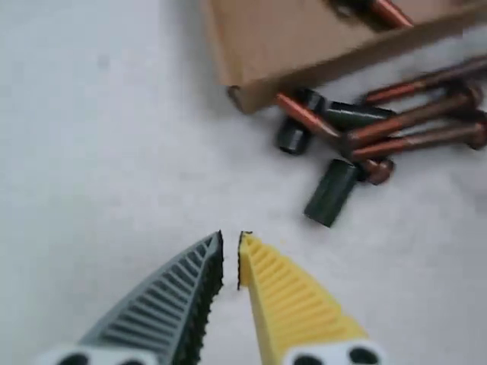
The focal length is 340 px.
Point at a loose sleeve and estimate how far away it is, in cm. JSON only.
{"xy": [332, 192], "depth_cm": 20.8}
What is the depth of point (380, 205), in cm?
20.2
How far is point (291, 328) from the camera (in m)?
0.09
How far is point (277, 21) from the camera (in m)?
0.24
